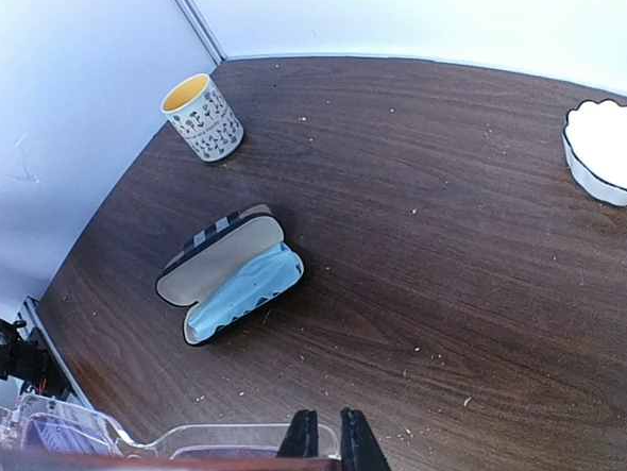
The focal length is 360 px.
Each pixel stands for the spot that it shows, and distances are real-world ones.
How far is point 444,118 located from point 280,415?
407 mm

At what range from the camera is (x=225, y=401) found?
345 millimetres

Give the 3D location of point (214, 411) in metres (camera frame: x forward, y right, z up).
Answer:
(0.342, -0.106, -0.186)

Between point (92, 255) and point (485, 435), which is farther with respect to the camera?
point (92, 255)

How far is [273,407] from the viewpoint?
1.065ft

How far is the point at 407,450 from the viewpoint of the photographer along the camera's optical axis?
26.2 cm

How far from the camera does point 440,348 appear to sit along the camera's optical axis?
0.30 metres

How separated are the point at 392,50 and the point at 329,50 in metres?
0.13

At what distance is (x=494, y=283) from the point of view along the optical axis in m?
0.31

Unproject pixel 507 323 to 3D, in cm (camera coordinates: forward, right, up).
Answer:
(28.7, 17.4, -8.0)

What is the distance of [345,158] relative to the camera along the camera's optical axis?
0.46 m

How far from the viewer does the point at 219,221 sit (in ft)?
1.45

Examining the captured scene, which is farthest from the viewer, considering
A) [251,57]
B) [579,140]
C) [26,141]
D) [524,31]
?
[251,57]

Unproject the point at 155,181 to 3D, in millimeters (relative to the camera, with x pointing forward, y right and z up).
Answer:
(605, -285, 97)

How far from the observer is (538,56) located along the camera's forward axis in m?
0.42

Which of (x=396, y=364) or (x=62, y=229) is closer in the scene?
(x=396, y=364)

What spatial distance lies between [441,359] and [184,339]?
0.954 ft

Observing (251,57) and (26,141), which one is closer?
(26,141)

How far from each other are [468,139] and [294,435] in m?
0.42

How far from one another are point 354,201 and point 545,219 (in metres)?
0.22

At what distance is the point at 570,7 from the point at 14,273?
1.05 metres

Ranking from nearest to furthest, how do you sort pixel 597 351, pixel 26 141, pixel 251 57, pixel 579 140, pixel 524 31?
pixel 597 351 → pixel 579 140 → pixel 524 31 → pixel 26 141 → pixel 251 57

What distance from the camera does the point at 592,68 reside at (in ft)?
1.24
